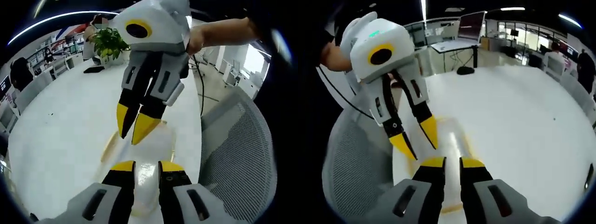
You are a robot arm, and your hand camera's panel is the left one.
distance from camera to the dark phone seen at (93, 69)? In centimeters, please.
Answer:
Looks like 59.3 centimeters.
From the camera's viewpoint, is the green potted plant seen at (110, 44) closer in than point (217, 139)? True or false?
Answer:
false
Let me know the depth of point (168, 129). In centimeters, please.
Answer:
Its depth is about 27.3 centimeters.
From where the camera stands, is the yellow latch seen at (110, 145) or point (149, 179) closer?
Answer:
Point (149, 179), by the look of it.
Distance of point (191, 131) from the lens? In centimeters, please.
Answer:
Approximately 26.8 centimeters.
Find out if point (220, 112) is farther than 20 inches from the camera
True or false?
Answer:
false
